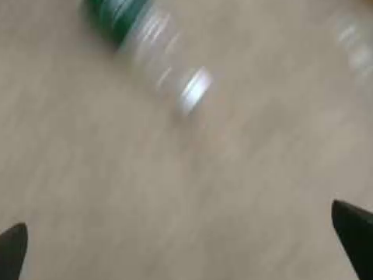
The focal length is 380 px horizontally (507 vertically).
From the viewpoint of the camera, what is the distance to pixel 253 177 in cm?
41.1

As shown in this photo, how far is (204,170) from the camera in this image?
38.1cm

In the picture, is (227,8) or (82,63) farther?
(227,8)

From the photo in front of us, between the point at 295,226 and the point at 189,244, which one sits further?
the point at 295,226

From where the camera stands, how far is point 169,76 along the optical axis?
1.357 ft

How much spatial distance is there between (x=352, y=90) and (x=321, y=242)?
0.837 feet

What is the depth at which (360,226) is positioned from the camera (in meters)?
0.116

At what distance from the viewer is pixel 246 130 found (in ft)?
1.445

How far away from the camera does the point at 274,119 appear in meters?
0.475

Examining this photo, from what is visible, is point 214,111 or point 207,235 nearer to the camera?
point 207,235

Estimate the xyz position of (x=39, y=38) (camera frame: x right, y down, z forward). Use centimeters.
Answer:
(-13.5, -7.0, 34.8)

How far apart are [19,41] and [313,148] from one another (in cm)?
35.1

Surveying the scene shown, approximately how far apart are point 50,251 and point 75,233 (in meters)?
0.023

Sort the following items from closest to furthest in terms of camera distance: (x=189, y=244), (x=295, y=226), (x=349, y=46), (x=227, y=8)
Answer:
1. (x=189, y=244)
2. (x=295, y=226)
3. (x=227, y=8)
4. (x=349, y=46)

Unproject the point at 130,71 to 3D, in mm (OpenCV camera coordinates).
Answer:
(-57, -52, 389)

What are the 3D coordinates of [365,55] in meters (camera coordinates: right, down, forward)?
(0.302, -0.106, 0.688)

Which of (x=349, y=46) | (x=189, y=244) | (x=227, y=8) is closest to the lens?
(x=189, y=244)

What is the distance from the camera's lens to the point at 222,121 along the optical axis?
0.427m

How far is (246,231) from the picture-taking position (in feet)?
1.226

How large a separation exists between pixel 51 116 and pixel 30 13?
0.088 m

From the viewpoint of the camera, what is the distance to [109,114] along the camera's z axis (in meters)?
0.350

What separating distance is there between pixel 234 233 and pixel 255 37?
244 mm

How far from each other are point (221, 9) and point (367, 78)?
28.5 centimetres
